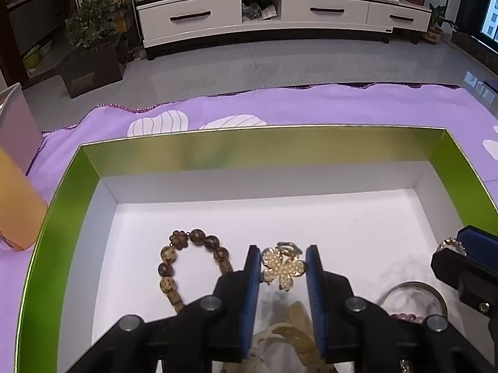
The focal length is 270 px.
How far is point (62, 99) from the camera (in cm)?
116.4
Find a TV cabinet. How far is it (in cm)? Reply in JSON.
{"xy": [281, 12], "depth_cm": 138.7}
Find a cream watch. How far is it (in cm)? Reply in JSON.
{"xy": [281, 371], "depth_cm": 13.4}
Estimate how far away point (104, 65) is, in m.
1.142
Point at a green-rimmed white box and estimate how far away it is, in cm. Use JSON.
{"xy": [63, 222], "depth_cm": 12.8}
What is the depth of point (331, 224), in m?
0.204
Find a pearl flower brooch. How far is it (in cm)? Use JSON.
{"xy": [281, 268], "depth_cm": 12.1}
